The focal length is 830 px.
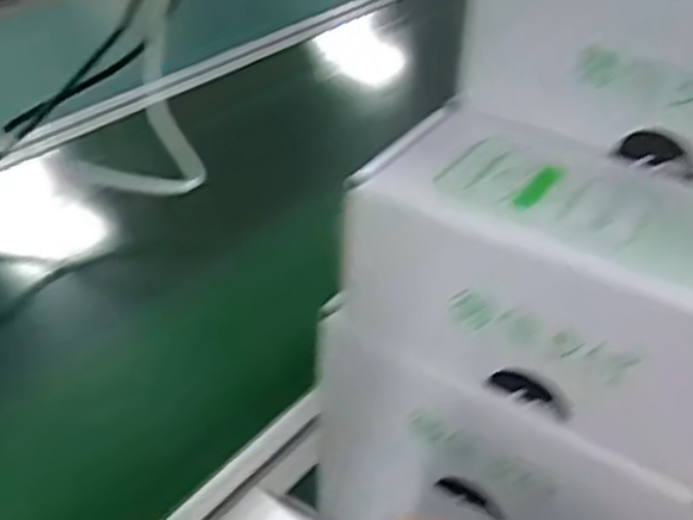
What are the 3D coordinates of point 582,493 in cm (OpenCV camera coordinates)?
(10.0, 9.9, 34.5)

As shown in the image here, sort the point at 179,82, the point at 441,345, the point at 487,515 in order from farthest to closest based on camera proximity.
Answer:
the point at 179,82
the point at 487,515
the point at 441,345

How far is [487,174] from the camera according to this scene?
344mm

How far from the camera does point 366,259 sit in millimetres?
353

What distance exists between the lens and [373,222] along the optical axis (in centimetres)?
34.1

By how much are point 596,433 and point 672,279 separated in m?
0.07

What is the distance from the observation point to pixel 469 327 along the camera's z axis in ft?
1.11

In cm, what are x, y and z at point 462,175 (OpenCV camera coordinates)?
(4.8, -3.5, 34.1)

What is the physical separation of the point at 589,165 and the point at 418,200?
0.08 metres

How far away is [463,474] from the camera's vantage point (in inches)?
14.95

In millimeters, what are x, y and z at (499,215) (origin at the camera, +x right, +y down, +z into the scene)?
(60, -18, 323)

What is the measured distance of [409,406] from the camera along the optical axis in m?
0.38

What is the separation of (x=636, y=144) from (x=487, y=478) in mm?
162

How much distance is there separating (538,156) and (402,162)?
2.41 inches

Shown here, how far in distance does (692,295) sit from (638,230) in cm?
3.9

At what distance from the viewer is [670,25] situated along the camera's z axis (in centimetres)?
33.3

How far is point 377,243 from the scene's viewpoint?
0.35 metres

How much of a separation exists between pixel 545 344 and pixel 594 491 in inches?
2.86

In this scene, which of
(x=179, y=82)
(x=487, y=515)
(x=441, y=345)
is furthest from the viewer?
(x=179, y=82)

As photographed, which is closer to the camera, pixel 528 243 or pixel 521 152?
pixel 528 243

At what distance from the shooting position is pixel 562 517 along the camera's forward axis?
0.36 m

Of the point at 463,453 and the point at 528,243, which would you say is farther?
the point at 463,453
